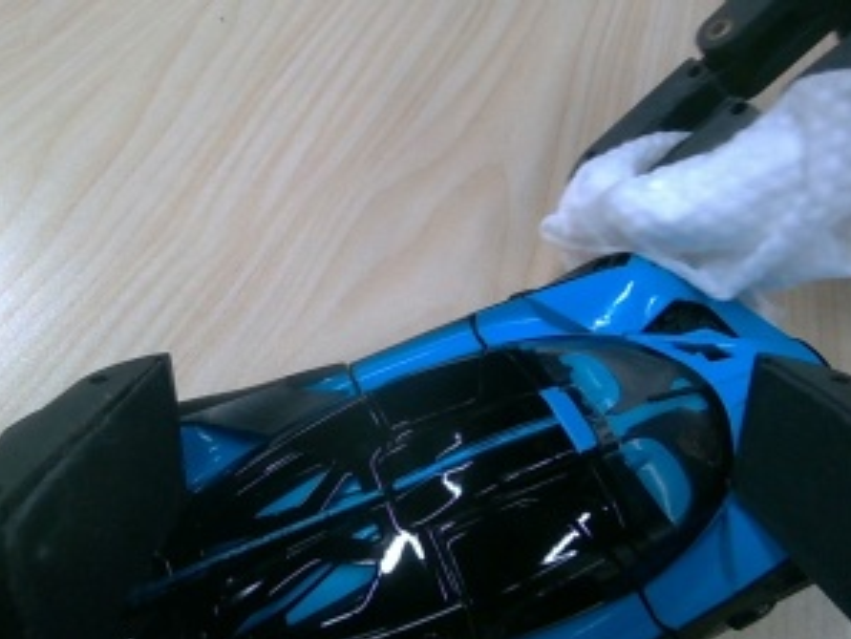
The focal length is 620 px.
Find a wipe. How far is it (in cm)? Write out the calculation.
Pixel: (777, 173)
Endpoints: (758, 120), (786, 287)
Apparent size = √((786 − 758)² + (287 − 120)²) = 169 px
Real size ≈ 3.1 cm
Depth = focal length × real size ÷ apparent size = 620 × 3.1 ÷ 169 = 11.4 cm
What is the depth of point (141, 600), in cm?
7.6
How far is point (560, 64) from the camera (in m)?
0.211
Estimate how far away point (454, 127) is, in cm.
19.1
